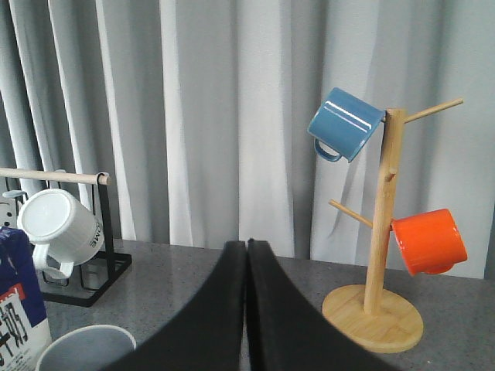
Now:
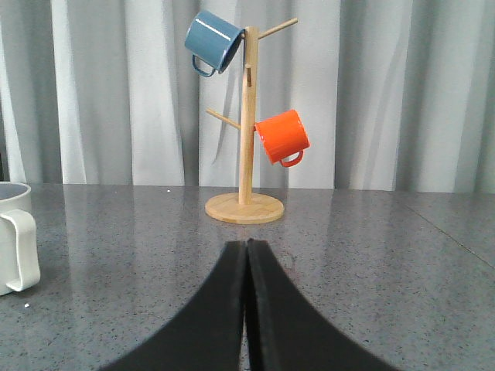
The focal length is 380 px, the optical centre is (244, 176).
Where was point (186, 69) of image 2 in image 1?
[303, 128]
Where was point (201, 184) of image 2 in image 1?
[313, 257]
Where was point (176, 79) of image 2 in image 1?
[291, 142]
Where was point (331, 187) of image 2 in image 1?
[481, 276]
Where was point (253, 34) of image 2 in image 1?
[398, 118]
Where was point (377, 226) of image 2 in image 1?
out of view
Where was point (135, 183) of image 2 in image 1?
hidden
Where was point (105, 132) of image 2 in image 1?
[213, 194]
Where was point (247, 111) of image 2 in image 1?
[384, 209]
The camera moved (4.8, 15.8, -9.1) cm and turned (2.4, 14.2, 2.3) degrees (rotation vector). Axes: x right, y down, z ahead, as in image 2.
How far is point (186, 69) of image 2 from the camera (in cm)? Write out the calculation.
Same point in image 1: (303, 128)
Lens distortion: small
Corrected for the turn = (303, 128) rotated by (-2.4, -14.2, -2.3) degrees = (207, 144)
Disparity in y = 144 − 69 = 75 px
Pixels from centre = 144 − 176 = -32 px
Depth = (focal length × move down − pixels from centre × move ahead) ÷ disparity = (380 × 15.8 − (-32) × (-9.1)) ÷ 75 = (6004 − 291.2) ÷ 75 = 5712.8 ÷ 75 = 76.2 cm
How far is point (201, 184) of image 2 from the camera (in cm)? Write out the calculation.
Same point in image 1: (313, 257)
Lens distortion: small
Corrected for the turn = (313, 257) rotated by (-2.4, -14.2, -2.3) degrees = (222, 272)
Disparity in y = 272 − 184 = 88 px
Pixels from centre = 272 − 176 = 96 px
Depth = (focal length × move down − pixels from centre × move ahead) ÷ disparity = (380 × 15.8 − 96 × (-9.1)) ÷ 88 = (6004 − (-873.6)) ÷ 88 = 6877.6 ÷ 88 = 78.2 cm
